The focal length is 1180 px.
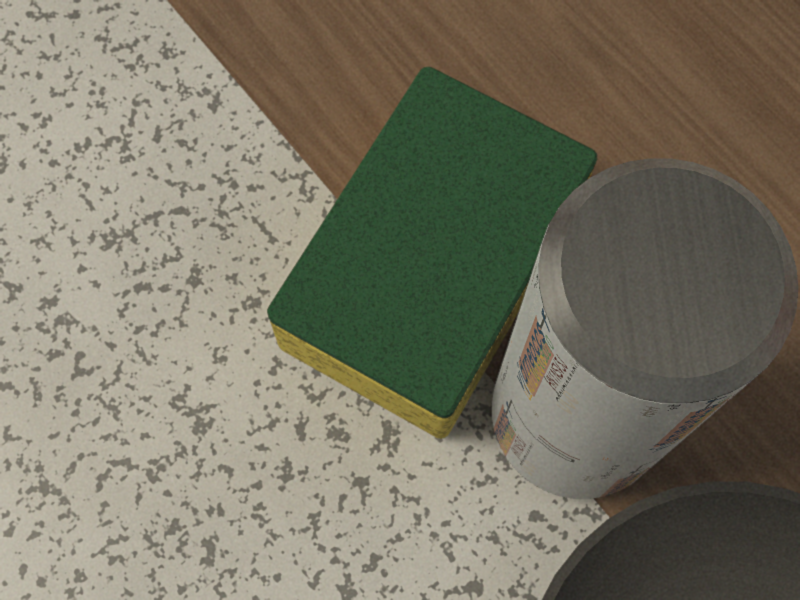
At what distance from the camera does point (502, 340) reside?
0.369m

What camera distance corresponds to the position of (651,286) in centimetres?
23.6

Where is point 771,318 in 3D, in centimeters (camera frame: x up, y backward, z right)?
(-0.4, -23.4, 7.4)

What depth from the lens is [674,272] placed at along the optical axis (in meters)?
0.237

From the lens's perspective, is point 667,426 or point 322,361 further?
point 322,361

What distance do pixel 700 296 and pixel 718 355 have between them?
1.2cm

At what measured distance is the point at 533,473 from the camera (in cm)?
34.0

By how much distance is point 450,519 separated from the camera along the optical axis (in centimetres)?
35.5

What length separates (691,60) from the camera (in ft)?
1.322

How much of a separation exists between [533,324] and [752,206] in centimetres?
5.1

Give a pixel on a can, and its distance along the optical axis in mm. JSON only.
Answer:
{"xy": [639, 323], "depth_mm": 233}

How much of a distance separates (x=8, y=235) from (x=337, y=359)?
0.409 feet

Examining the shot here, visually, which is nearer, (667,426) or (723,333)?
(723,333)

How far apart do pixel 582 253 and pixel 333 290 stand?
11.6 cm

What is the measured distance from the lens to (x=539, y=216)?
0.346m

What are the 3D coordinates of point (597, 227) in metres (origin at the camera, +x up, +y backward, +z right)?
(0.015, -0.240, 0.040)

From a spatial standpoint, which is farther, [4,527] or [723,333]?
[4,527]

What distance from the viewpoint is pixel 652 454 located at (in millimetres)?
289
